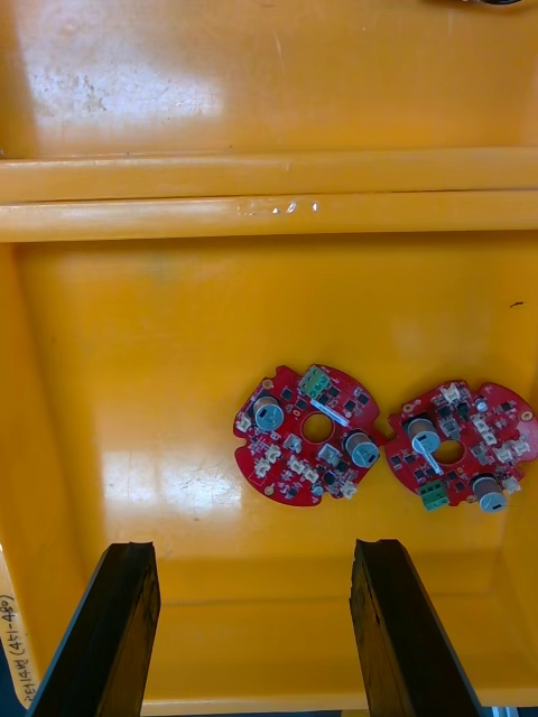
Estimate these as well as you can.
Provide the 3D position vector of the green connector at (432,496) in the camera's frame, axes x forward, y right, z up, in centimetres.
[28.4, 11.3, -9.7]
